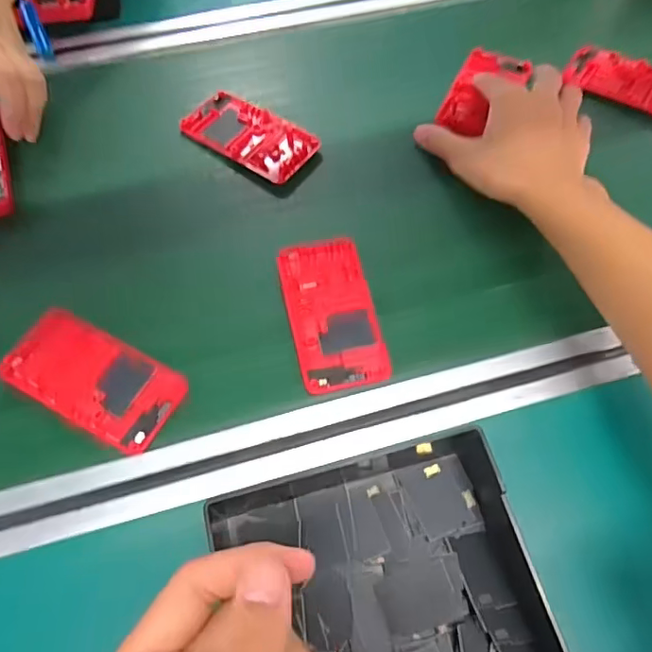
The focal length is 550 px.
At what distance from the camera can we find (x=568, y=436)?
37.7 cm

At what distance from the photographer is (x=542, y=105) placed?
0.42 metres

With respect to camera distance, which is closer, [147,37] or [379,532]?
[379,532]

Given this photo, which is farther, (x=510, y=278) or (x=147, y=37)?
(x=147, y=37)

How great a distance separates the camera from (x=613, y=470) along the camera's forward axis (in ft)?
1.21

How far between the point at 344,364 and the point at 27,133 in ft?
1.09

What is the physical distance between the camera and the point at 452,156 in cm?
44.9

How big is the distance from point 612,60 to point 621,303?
32.9cm

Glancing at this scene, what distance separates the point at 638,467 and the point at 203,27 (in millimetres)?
611

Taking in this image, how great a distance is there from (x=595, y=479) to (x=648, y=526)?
40mm

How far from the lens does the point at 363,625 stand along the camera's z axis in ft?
1.00

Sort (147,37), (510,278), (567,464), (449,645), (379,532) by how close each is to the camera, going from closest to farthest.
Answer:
(449,645)
(379,532)
(567,464)
(510,278)
(147,37)

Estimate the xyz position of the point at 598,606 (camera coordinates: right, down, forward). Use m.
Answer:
(0.166, 0.171, 0.334)

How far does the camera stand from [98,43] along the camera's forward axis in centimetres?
58.7

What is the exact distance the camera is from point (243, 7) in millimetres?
637

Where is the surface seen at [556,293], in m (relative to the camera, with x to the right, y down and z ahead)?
(0.183, -0.026, 0.436)

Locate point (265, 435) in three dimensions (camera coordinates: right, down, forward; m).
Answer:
(-0.041, 0.074, 0.372)

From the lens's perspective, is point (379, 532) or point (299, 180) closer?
point (379, 532)

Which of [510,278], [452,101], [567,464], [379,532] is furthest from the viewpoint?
[452,101]

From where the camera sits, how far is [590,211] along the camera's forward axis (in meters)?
0.35

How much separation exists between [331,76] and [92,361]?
0.53 metres

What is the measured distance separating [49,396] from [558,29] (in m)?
0.71

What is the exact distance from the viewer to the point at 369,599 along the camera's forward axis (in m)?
0.31
